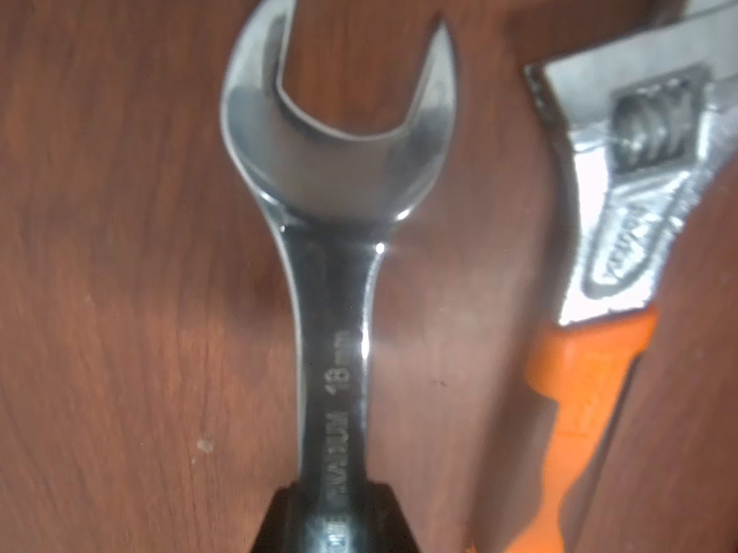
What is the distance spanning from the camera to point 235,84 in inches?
3.63

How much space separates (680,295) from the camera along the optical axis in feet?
0.383

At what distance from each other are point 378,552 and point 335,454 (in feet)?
0.054

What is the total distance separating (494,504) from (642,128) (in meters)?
0.106

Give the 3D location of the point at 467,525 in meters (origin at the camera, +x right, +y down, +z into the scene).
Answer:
(0.033, 0.078, 0.156)

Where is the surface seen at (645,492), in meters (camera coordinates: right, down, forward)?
(0.085, 0.062, 0.147)

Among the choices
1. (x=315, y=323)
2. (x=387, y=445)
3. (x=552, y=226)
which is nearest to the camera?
(x=315, y=323)

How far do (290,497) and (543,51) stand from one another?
99 mm

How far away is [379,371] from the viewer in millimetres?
129

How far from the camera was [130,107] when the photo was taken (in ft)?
0.317

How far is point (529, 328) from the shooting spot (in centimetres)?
12.2

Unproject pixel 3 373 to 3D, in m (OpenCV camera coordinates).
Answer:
(-0.116, 0.029, 0.132)

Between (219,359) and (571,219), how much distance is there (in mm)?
100

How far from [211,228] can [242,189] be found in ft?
0.045

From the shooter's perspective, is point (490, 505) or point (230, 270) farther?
point (490, 505)

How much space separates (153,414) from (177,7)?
0.367 feet

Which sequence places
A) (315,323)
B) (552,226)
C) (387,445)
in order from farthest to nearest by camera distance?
1. (387,445)
2. (552,226)
3. (315,323)

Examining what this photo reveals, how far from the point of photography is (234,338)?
0.410 ft

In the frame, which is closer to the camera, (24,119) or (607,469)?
(24,119)

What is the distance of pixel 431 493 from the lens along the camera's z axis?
15.0 centimetres

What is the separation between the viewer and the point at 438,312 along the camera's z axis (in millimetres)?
120

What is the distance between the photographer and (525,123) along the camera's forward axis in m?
0.098

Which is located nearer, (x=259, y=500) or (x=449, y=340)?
(x=449, y=340)
